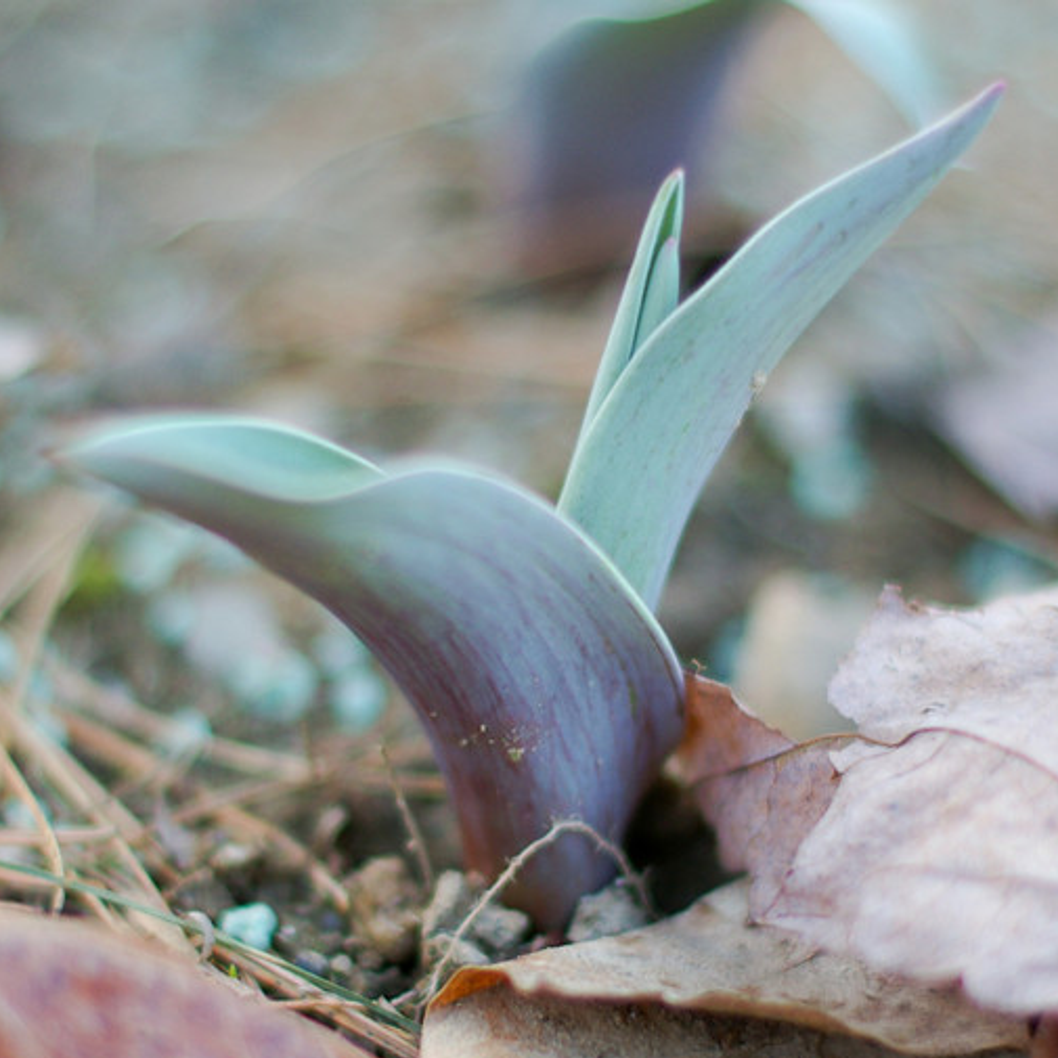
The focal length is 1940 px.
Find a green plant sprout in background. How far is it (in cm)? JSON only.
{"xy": [520, 562], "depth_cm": 17.7}
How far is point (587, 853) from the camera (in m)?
0.20
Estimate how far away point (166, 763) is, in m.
0.24
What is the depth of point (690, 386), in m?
0.18
